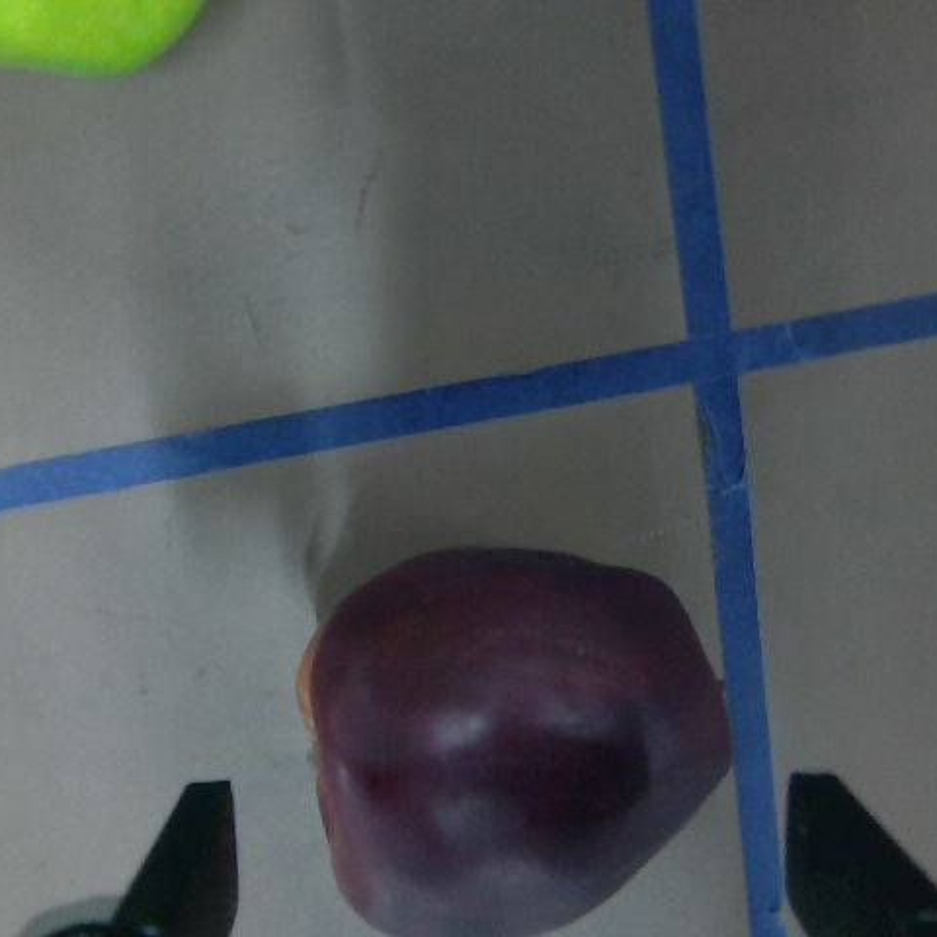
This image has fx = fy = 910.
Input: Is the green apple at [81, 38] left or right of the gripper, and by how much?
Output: Left: 6.7 cm
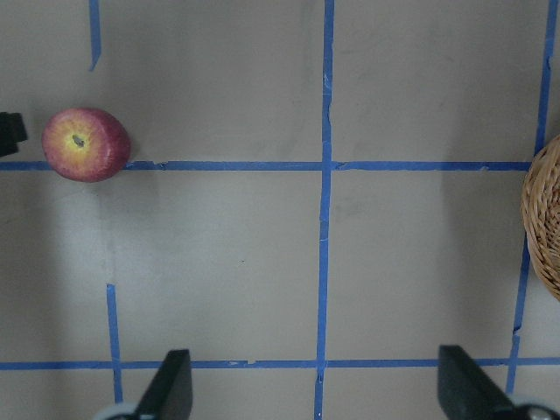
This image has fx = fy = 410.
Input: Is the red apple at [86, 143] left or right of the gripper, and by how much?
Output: Left: 19.4 cm
